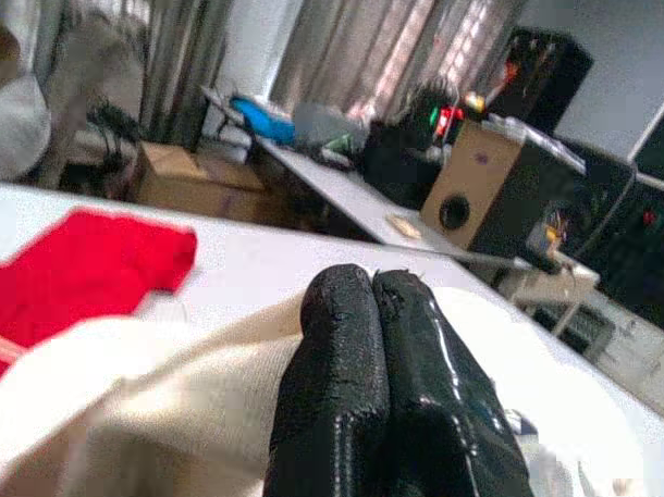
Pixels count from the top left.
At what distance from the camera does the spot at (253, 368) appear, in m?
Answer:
0.093
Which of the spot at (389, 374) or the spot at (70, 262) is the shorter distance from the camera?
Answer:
spot at (389, 374)
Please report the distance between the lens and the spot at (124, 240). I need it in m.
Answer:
0.490
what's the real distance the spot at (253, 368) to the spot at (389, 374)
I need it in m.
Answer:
0.038
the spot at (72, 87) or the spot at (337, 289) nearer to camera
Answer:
spot at (337, 289)
